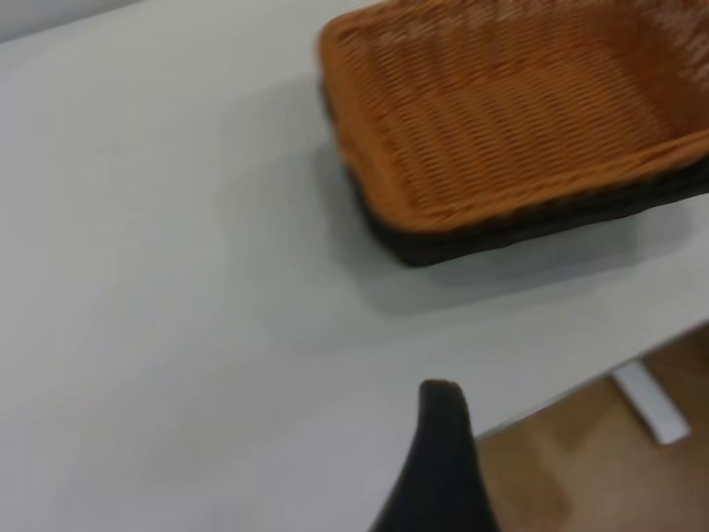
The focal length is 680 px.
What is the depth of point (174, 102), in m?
0.679
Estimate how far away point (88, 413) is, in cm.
51.2
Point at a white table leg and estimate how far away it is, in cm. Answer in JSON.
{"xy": [651, 402], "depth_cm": 146.1}
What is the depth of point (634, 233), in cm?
60.4
